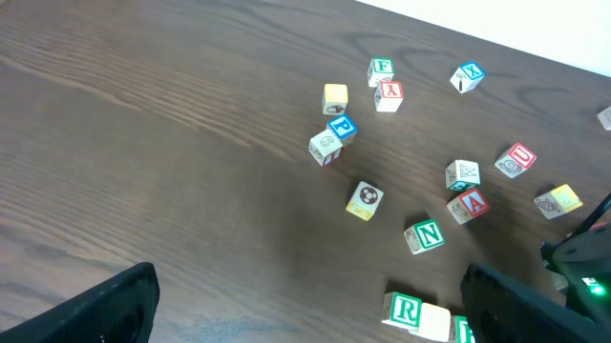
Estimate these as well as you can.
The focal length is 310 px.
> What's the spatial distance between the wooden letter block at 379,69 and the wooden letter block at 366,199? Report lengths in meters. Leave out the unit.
0.204
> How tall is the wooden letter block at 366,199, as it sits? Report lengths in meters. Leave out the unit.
0.031
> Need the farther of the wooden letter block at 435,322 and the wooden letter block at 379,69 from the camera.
wooden letter block at 379,69
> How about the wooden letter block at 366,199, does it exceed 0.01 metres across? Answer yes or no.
yes
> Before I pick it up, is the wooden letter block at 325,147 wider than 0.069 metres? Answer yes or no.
no
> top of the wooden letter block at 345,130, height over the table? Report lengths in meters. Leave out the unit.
0.031
